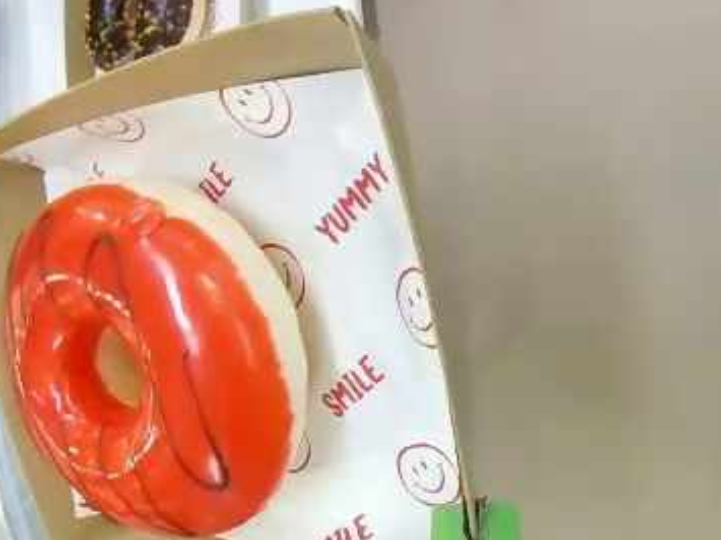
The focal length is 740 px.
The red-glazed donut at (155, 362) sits 0.153 m from the camera.
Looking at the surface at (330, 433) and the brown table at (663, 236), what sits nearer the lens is the surface at (330, 433).
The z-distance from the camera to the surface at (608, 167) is 0.362 m.
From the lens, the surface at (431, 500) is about 0.166 m away.
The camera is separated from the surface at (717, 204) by 0.341 m.
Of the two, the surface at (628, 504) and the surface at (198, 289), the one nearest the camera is the surface at (198, 289).
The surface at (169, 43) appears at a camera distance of 0.422 m.
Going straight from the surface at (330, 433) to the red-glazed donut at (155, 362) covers 0.048 m.
